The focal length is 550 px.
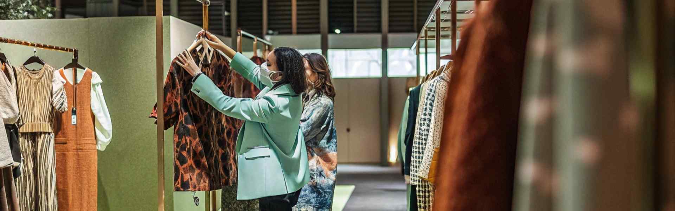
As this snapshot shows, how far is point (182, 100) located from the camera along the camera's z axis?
8.18 ft

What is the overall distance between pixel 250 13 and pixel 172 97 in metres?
7.90

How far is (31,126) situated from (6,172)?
49 centimetres

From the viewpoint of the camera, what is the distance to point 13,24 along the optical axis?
449 cm

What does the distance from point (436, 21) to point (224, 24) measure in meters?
2.57

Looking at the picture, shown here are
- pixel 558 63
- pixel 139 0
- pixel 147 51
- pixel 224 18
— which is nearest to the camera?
pixel 558 63

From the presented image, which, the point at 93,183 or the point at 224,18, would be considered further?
the point at 224,18

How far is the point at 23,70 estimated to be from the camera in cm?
346

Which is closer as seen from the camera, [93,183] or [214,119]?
[214,119]

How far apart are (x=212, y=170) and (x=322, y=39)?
24.9 feet

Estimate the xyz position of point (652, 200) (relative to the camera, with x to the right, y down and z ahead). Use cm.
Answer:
(20, 6, 34)

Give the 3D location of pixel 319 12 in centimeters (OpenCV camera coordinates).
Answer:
(-34, -172, 1018)

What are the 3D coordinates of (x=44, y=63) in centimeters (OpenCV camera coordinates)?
(-198, -28, 372)

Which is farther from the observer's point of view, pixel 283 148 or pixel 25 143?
pixel 25 143

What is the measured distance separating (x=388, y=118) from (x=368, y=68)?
3.28 ft

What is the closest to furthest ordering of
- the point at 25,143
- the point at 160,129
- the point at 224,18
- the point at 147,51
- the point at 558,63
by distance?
the point at 558,63
the point at 160,129
the point at 25,143
the point at 147,51
the point at 224,18

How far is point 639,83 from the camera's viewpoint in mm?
344

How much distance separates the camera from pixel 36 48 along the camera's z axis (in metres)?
4.39

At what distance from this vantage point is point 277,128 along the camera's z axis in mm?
2514

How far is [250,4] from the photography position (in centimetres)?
1012

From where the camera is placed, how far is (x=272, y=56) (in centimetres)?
258

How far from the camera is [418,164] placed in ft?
9.05

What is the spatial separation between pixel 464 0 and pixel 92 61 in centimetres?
324
